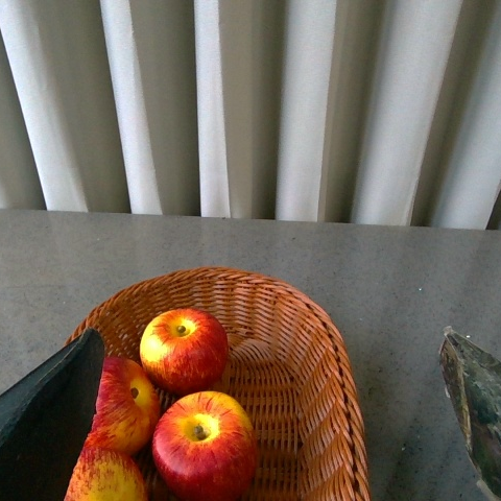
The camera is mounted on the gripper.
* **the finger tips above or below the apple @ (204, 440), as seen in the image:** Above.
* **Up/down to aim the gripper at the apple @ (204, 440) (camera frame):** Down.
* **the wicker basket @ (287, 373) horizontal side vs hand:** Right.
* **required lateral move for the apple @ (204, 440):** Left.
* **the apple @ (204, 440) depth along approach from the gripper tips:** 9.1 cm.
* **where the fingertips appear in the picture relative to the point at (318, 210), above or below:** Below.
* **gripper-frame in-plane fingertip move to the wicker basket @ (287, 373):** 4.5 cm to the right; 21.8 cm down.
